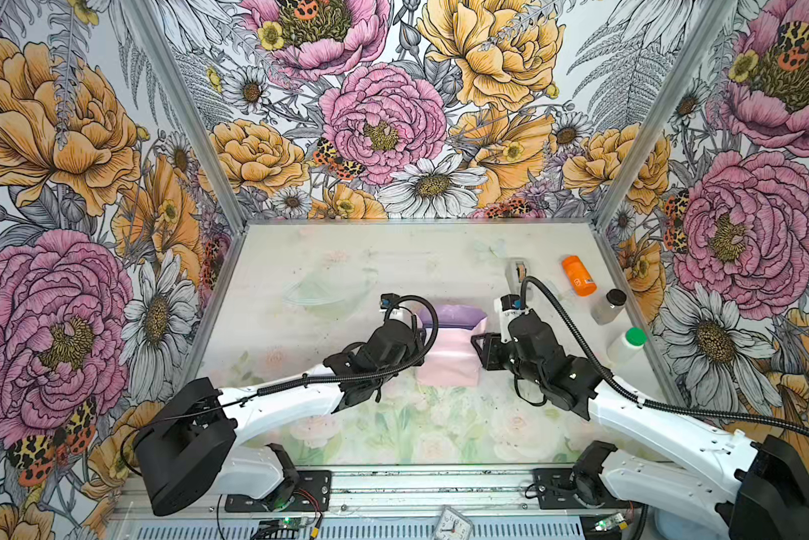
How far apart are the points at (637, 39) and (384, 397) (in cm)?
100.7
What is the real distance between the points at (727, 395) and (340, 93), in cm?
110.8
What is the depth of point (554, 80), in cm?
94.5
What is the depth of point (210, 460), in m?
0.419
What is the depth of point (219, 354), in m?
0.946
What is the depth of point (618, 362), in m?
0.931
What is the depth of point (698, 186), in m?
0.884
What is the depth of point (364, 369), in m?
0.647
